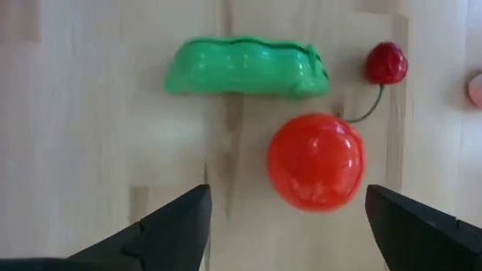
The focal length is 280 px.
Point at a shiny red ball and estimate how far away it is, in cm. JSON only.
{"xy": [316, 153], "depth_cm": 14.6}
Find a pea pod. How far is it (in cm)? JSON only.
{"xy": [252, 66], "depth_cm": 14.3}
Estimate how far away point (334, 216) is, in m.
0.187
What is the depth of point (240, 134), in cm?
17.1
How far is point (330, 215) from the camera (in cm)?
18.6
